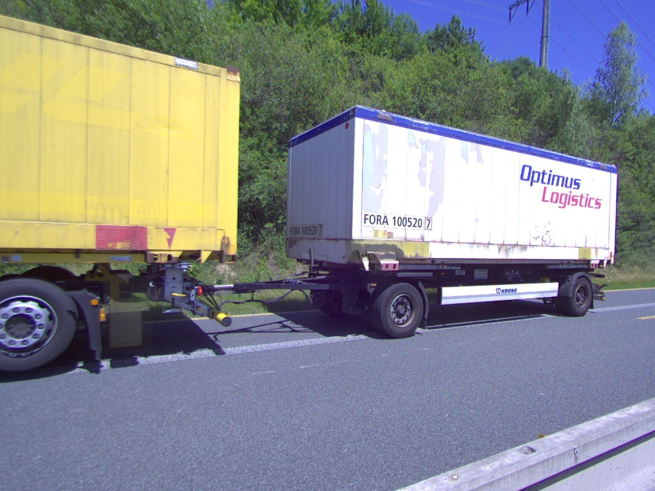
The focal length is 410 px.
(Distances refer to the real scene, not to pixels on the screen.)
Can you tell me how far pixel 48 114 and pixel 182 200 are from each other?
59.3 inches

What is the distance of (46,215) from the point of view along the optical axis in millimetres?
4363

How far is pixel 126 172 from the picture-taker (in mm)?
4669

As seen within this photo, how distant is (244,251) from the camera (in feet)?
17.2

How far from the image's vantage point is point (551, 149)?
325 inches

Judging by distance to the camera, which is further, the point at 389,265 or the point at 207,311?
the point at 389,265

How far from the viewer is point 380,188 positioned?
715 centimetres

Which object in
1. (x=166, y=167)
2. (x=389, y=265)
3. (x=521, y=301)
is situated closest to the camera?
(x=166, y=167)

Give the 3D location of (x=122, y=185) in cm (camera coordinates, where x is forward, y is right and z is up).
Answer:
(466, -226, 64)

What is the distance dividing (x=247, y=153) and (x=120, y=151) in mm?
1437

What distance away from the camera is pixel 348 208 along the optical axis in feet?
26.9

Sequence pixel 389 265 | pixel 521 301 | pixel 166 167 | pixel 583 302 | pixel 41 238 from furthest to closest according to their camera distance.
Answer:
pixel 521 301, pixel 583 302, pixel 389 265, pixel 166 167, pixel 41 238

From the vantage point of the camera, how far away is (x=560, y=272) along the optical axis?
957 centimetres

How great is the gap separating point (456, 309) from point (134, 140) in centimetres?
562

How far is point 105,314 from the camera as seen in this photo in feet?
15.5

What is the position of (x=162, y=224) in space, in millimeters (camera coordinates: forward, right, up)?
(4864, -1913, 232)

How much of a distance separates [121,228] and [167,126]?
1.25 m

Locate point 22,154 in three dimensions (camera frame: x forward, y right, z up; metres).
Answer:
(4.25, -3.04, 0.87)

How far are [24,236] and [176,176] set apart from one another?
1.57m

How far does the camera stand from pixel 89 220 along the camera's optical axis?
14.9 feet

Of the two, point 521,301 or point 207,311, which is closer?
point 207,311

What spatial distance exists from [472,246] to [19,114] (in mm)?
6543

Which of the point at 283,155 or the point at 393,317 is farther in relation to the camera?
the point at 393,317
